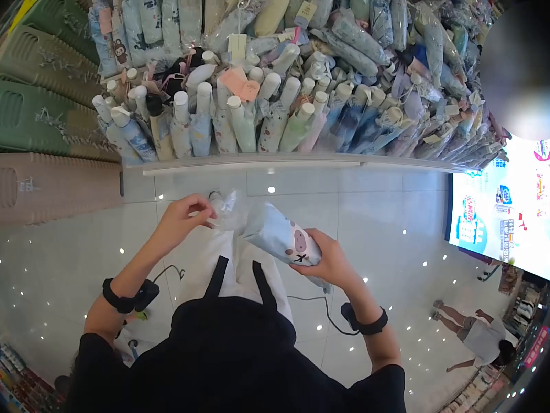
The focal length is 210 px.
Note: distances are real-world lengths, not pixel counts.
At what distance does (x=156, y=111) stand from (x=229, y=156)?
0.948 feet

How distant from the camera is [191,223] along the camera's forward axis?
30.4 centimetres

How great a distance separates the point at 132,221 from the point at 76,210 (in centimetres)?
56.7

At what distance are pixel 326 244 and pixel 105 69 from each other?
0.736 m

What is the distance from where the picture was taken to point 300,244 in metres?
0.312

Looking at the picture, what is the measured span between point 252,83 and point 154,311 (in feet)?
5.317

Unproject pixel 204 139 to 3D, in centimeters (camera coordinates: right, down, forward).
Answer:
(-20.0, -19.3, 56.3)

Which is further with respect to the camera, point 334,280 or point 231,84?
point 231,84

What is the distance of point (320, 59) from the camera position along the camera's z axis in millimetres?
408

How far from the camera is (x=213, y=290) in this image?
0.458 metres

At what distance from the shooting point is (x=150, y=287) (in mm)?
305

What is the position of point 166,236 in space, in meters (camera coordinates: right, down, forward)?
(-0.161, 0.045, 0.283)

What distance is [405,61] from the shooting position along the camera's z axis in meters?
0.417

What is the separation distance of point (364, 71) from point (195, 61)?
1.374 ft

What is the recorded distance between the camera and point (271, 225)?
292 mm

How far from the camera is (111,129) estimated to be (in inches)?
17.56

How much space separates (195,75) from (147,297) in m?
0.461

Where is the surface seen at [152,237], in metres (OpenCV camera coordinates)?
(-0.183, 0.047, 0.278)

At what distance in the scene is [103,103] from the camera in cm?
35.3
